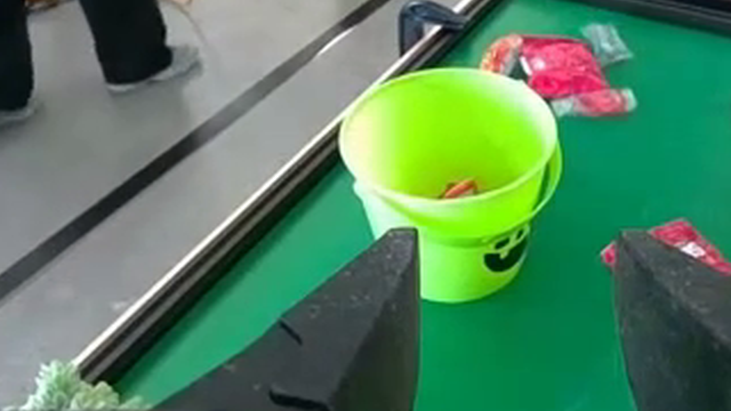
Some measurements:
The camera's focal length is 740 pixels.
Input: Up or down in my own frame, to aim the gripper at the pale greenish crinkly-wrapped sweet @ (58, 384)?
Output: down
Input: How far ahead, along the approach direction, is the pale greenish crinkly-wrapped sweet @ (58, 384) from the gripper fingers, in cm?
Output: 18.0
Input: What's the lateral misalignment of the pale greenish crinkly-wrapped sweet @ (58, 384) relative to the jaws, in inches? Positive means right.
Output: -7.5
